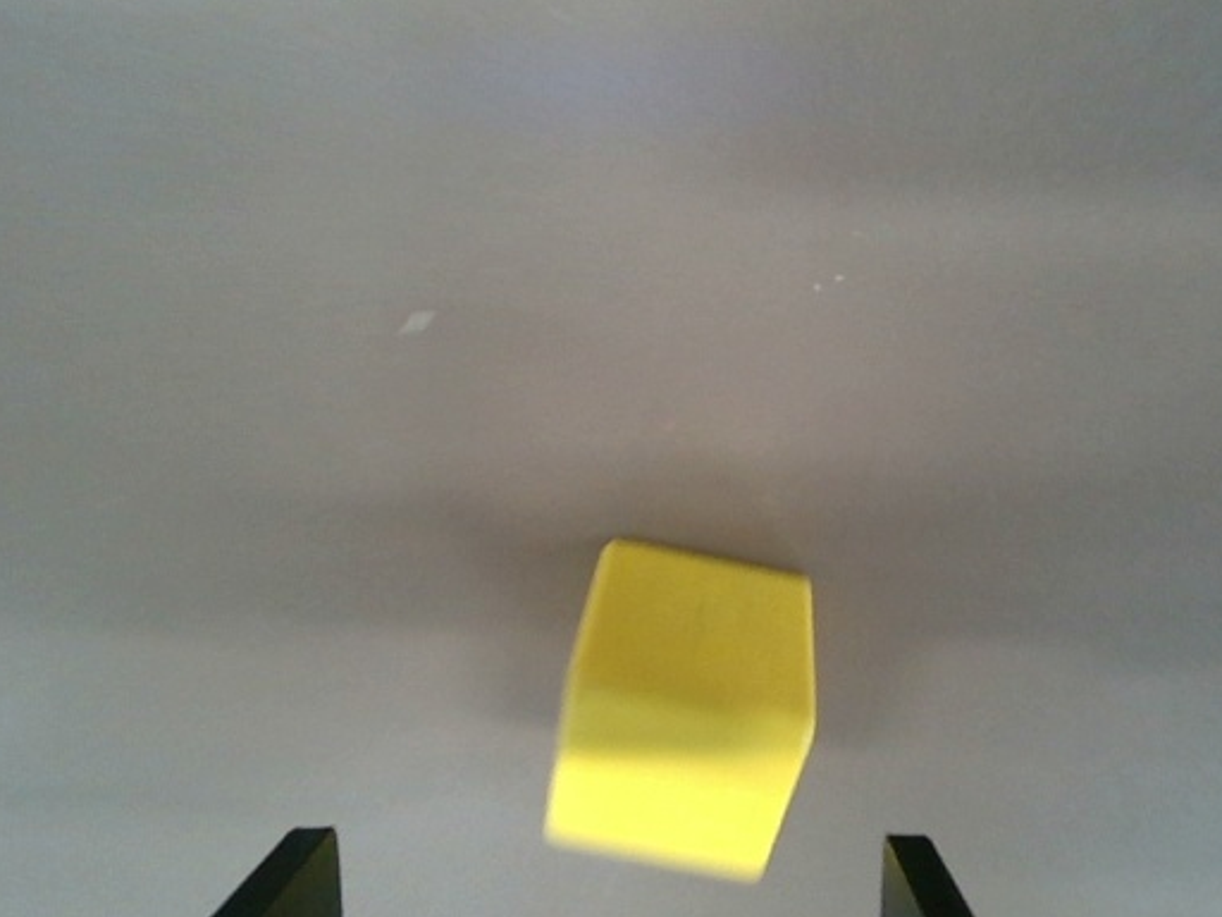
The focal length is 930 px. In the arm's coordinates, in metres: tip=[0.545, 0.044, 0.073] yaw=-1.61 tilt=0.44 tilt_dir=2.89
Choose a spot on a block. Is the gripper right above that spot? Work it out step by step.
Block: at (688, 686)
Spot straight below the gripper: (639, 744)
Error right in the image: about 0.010 m
Error up in the image: about 0.010 m
Image right, in the arm's axes = (cos(yaw), sin(yaw)) = (cos(-1.61), sin(-1.61)) = (-0.039, -0.999)
Image up, in the arm's axes = (-sin(yaw), cos(yaw)) = (0.999, -0.039)
Move = error right * image right + error up * image up = 0.010 * (-0.039, -0.999) + 0.010 * (0.999, -0.039) = (0.010, -0.010) m
Target = tip + move = (0.545, 0.044) + (0.010, -0.010) = (0.555, 0.034) m
Distance to move = sqrt(0.010^2 + (-0.010)^2) = 0.014 m
Lined up (within 0.02 m)? 0.014 < 0.02, so yes
